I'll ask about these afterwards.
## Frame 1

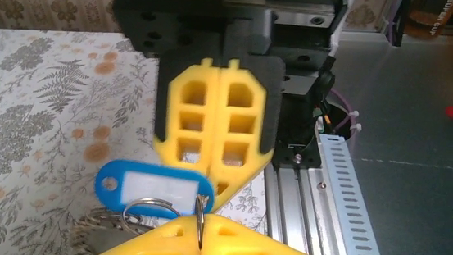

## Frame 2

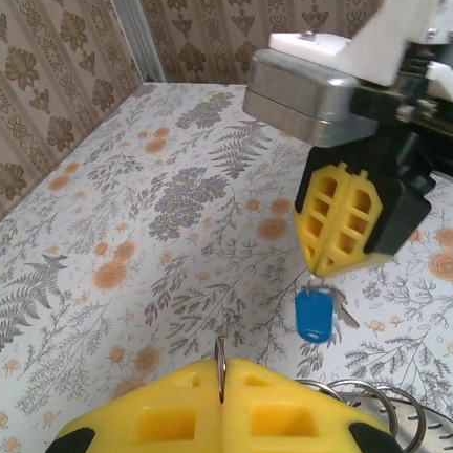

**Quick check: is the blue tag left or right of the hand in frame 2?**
Right.

